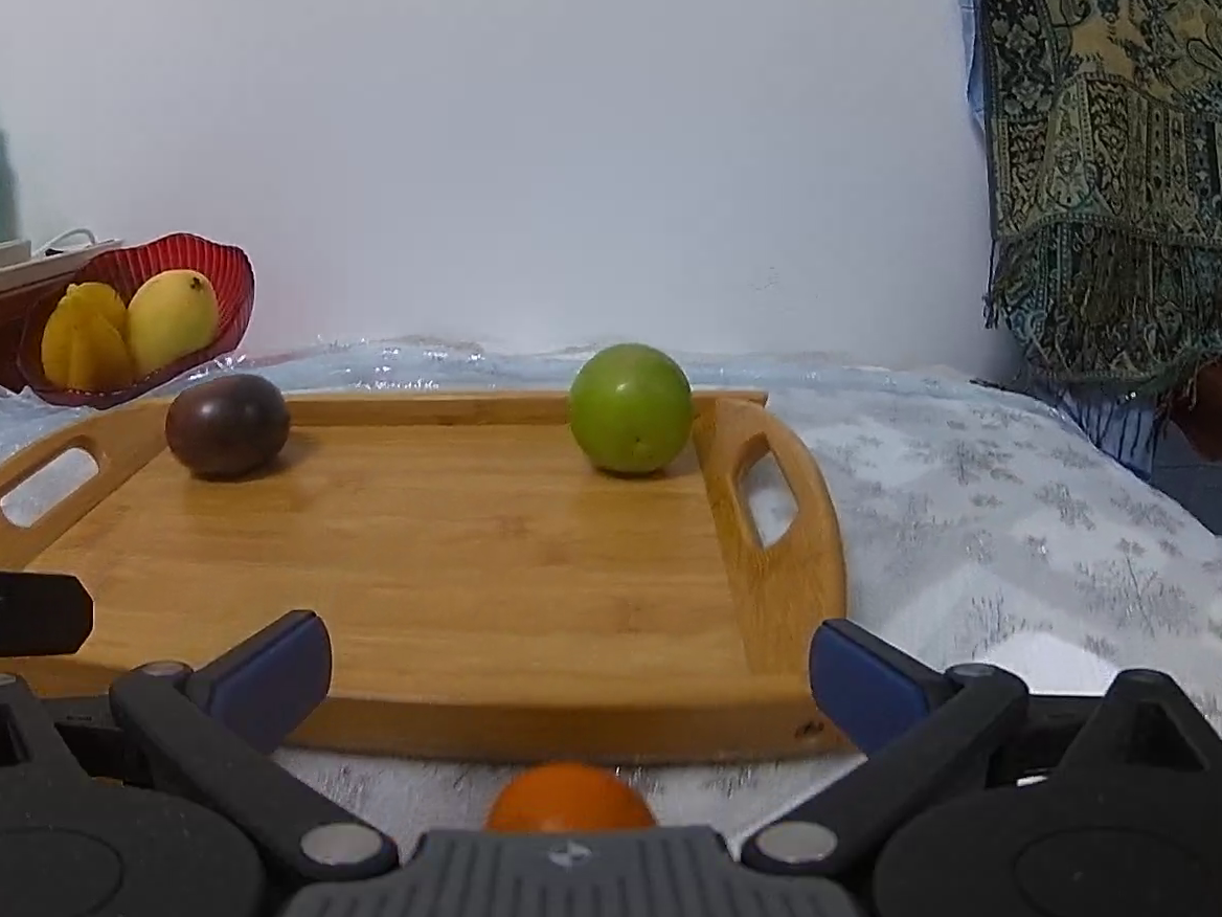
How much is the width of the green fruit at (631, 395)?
My estimate is 5.5cm.
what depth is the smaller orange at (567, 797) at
It's 15.5cm away.
